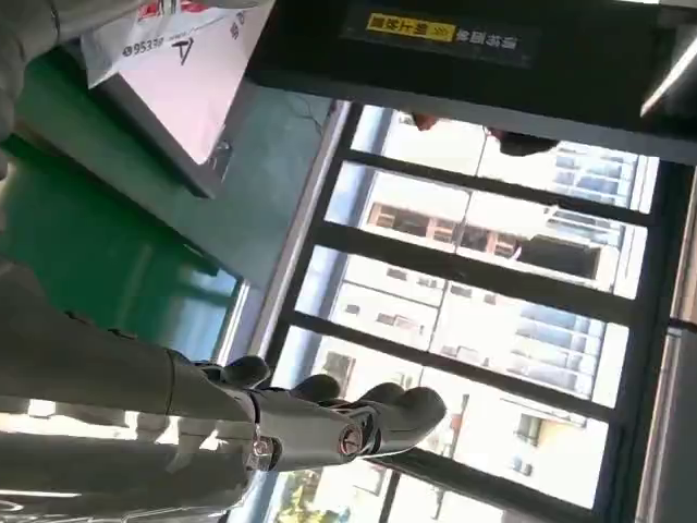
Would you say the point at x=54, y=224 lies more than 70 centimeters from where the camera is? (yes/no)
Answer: no
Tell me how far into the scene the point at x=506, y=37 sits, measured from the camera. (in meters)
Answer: 0.505 meters
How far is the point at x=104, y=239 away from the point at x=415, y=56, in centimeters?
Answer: 38.7 centimeters
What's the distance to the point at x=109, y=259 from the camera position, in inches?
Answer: 19.3 inches
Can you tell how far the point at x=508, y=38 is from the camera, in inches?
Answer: 19.9 inches
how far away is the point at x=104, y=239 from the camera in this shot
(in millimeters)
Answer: 473 millimeters
